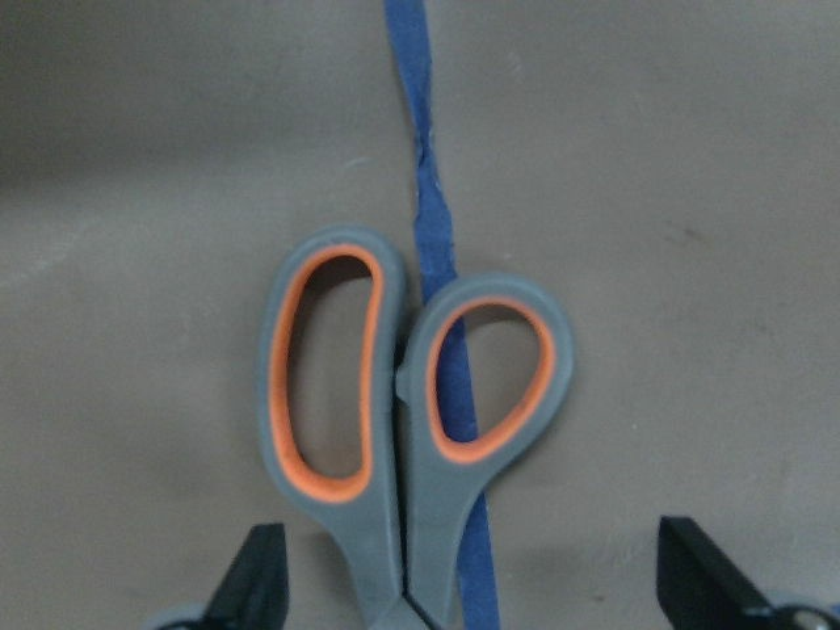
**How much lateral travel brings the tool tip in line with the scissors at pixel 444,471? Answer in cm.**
left: 0.6cm

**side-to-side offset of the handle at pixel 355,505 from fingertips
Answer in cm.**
left: 2.9cm

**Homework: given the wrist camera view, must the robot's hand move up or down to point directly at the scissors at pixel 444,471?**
up

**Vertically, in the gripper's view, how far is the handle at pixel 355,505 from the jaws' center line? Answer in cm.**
up: 0.9cm

